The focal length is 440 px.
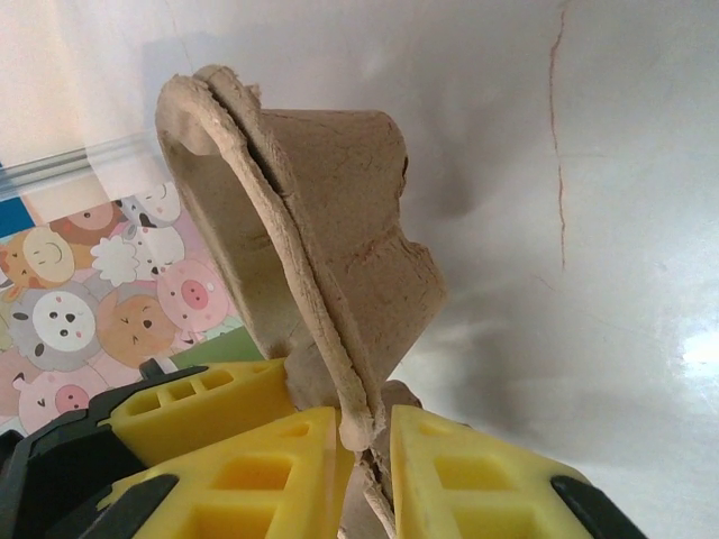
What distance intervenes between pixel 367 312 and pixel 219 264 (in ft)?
0.296

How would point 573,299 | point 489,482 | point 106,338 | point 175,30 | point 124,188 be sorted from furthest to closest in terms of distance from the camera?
point 124,188
point 106,338
point 175,30
point 573,299
point 489,482

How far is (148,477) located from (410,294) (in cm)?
7.5

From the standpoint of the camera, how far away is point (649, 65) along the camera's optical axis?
0.322ft

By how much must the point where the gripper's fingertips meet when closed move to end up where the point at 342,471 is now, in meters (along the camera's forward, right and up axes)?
(0.027, -0.006, -0.022)

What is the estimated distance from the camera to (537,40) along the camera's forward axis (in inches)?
4.50

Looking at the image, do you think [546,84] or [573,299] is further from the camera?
[573,299]

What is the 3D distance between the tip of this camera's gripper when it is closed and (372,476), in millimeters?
39

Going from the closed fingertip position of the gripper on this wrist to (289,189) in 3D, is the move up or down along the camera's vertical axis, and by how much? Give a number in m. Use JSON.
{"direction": "up", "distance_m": 0.049}

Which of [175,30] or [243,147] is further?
[175,30]

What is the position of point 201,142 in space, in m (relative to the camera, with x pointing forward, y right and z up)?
(0.117, -0.041, 0.034)

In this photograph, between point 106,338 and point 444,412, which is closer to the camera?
point 444,412

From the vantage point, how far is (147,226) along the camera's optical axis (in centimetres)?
39.9

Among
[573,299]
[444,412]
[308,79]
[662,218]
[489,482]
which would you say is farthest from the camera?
[444,412]

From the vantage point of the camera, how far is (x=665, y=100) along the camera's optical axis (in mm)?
98

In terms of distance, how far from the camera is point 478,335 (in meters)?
0.183

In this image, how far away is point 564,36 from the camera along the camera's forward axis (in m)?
0.109

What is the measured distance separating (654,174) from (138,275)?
0.382m

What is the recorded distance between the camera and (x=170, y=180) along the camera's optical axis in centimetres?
44.9

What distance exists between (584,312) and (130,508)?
0.431 feet

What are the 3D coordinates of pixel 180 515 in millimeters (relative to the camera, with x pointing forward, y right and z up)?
(55, -22, -31)

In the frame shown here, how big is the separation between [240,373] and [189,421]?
2.4 centimetres

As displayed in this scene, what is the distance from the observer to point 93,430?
0.130 metres

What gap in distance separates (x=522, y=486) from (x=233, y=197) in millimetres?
133

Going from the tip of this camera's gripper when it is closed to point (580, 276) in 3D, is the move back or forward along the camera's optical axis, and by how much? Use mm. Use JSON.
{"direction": "forward", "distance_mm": 40}

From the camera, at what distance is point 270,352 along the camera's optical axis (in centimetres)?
17.5

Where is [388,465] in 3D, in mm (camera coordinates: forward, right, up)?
(123, 9, -55)
